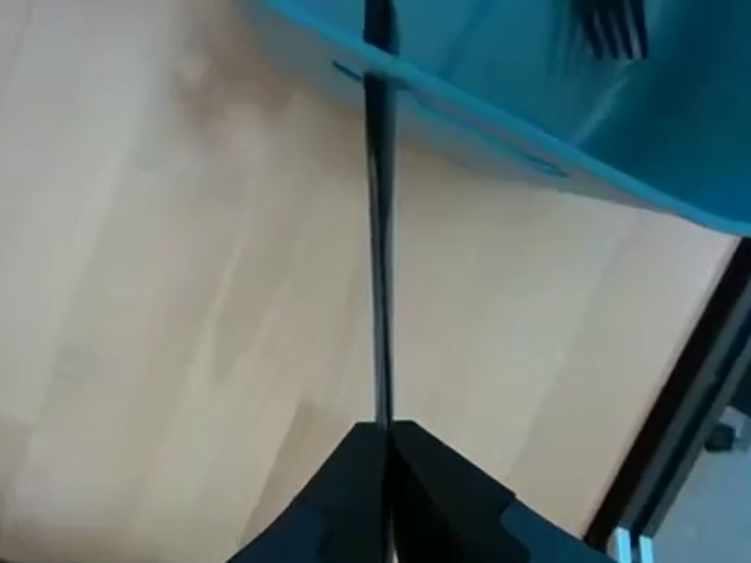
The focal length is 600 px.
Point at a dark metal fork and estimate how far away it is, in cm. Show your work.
Pixel: (606, 36)
Edge pixels: (582, 29), (645, 29)
Span in the image = 645 − 582 = 63 px
Physical span ≈ 2.3 cm
Depth = focal length × physical span ÷ span in the image = 600 × 2.3 ÷ 63 = 21.9 cm
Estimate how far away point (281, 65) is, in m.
0.222
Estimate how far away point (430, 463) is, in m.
0.087
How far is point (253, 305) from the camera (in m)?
0.242
